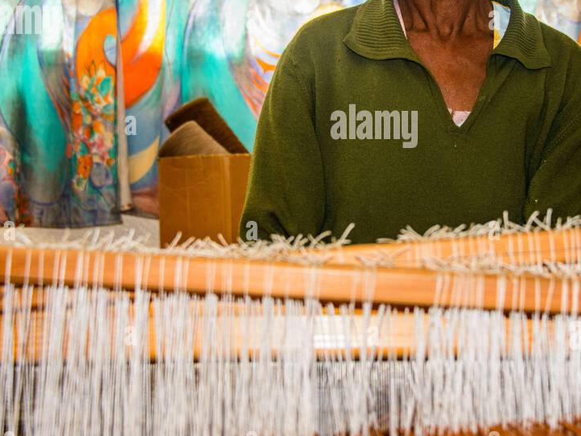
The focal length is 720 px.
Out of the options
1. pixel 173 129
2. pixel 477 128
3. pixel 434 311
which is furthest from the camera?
pixel 173 129

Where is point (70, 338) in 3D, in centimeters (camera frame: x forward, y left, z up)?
(54, 16, -8)

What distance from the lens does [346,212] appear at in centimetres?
102

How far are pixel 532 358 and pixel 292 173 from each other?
0.56 meters

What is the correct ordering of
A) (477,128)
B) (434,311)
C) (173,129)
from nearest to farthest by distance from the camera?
(434,311), (477,128), (173,129)

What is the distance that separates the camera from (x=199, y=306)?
52cm

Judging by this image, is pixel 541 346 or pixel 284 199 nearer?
pixel 541 346

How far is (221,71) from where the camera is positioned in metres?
2.23

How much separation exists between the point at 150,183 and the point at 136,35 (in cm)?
46

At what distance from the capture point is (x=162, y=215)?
5.72ft

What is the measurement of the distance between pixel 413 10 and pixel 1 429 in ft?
2.65

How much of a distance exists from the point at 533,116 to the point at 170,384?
2.28 feet

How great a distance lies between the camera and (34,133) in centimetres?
218

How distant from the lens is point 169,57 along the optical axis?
2.22 meters

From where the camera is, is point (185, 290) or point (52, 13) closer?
point (185, 290)

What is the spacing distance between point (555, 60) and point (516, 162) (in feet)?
0.58

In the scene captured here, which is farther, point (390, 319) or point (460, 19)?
point (460, 19)

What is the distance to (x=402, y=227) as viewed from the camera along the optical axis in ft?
3.27

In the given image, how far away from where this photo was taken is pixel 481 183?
99 centimetres

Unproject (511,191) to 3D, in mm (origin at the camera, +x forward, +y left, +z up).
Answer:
(994, -314, 37)

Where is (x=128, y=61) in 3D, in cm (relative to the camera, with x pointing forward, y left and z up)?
(226, 50, 48)

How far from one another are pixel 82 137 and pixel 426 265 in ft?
6.03

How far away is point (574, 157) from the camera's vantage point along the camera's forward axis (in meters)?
0.99
